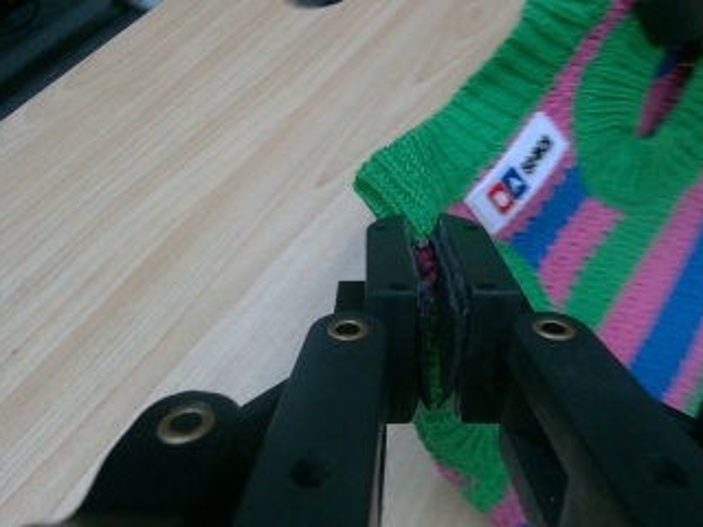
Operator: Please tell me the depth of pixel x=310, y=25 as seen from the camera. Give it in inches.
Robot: About 10.6 inches
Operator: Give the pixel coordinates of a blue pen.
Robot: Can't see any blue pen
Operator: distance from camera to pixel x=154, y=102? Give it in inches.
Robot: About 10.1 inches
